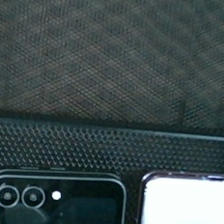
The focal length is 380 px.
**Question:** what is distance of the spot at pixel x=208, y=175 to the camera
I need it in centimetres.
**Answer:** From the viewpoint of this photo, the spot at pixel x=208, y=175 is 20.7 cm away.

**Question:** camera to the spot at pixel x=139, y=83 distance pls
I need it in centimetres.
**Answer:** From the viewpoint of this photo, the spot at pixel x=139, y=83 is 33.2 cm away.

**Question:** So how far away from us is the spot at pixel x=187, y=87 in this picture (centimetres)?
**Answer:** From the viewpoint of this photo, the spot at pixel x=187, y=87 is 34.1 cm away.

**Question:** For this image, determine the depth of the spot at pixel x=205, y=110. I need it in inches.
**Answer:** Relative to the camera, the spot at pixel x=205, y=110 sits at a depth of 13.7 in.

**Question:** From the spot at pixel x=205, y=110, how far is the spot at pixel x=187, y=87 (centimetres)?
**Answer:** The direct distance between the spot at pixel x=205, y=110 and the spot at pixel x=187, y=87 works out to 2.7 cm.

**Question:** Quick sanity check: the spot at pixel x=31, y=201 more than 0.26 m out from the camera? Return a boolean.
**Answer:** False

